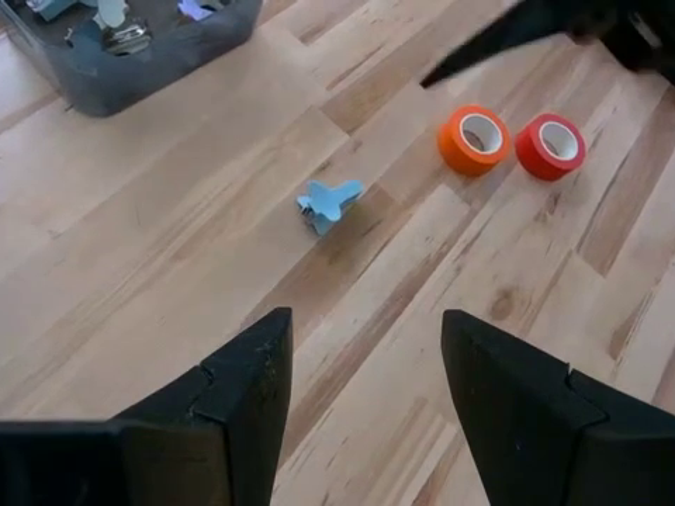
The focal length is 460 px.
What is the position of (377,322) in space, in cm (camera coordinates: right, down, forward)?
(3.1, 5.5, 36.1)

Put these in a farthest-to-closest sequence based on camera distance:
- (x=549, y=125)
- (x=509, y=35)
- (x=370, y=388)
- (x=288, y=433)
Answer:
(x=549, y=125), (x=370, y=388), (x=288, y=433), (x=509, y=35)

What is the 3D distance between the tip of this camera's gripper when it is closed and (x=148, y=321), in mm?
248

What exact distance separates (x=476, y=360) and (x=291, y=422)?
258 mm

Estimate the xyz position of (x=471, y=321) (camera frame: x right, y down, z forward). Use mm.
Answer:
(28, 14, 97)

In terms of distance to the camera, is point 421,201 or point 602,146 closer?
point 421,201

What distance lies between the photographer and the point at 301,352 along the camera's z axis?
1.102 ft

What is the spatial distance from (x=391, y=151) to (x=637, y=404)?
372 mm

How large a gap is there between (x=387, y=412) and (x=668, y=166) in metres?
0.44

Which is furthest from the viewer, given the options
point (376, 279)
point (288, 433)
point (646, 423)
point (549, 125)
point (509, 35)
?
point (549, 125)

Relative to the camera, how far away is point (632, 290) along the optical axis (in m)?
0.45

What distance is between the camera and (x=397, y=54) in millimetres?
460

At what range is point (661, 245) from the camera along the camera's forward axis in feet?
1.56

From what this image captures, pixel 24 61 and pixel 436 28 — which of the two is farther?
pixel 436 28

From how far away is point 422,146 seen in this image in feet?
1.41

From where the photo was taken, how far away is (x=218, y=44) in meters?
0.39

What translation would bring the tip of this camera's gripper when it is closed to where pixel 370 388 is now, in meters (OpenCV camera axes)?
(0.017, 0.082, 0.232)

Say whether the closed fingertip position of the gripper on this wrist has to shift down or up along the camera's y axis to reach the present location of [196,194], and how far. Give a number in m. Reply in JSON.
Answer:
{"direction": "up", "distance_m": 0.065}

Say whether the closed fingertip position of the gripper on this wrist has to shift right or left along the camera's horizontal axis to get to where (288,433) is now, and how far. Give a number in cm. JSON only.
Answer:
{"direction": "left", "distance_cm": 4.1}

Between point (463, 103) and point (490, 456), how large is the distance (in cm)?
43.6

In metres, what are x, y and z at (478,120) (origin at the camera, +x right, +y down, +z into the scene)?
(0.132, -0.125, 0.430)

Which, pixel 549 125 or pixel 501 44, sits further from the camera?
pixel 549 125

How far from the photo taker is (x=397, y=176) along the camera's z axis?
0.41 metres

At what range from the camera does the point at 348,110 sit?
420 mm

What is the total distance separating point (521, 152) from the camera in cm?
45.5

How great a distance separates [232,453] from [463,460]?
331 mm

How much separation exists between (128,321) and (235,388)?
0.28m
